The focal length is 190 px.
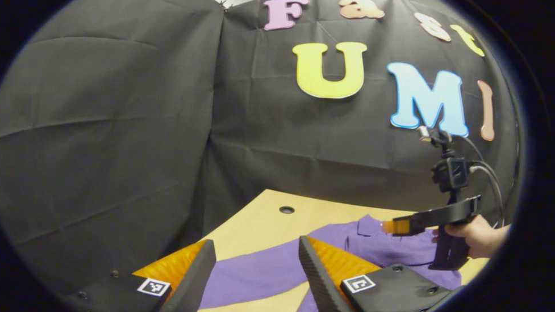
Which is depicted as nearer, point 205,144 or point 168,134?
point 168,134

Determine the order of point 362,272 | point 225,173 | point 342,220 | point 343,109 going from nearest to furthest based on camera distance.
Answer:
point 362,272 → point 342,220 → point 343,109 → point 225,173

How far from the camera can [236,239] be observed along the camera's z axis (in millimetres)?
454

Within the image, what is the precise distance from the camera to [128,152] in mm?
619

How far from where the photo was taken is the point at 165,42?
64.5 cm

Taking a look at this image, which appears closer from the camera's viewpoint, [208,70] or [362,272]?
[362,272]

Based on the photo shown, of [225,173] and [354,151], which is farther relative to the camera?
[225,173]

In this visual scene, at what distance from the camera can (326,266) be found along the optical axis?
0.290ft

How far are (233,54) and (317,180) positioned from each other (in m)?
0.922

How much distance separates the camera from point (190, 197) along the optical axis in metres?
1.014

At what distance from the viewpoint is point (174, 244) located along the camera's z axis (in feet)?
2.861

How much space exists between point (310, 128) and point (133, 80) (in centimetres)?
86.7

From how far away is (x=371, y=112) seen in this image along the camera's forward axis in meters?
0.668

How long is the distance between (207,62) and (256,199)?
0.976 m

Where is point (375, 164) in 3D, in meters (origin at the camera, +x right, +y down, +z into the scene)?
(0.417, 0.040, 0.692)

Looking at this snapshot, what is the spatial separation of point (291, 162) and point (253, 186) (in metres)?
0.271

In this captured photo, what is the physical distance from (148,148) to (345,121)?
91.8 cm

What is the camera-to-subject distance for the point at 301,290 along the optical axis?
282 mm

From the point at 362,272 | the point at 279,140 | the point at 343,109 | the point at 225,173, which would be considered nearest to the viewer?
the point at 362,272

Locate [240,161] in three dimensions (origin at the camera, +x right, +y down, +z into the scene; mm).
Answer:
(-199, 33, 965)

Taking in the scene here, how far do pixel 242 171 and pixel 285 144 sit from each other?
0.301 meters

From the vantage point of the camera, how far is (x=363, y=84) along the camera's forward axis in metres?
0.664

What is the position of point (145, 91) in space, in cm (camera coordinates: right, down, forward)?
(-61.4, -35.9, 64.6)
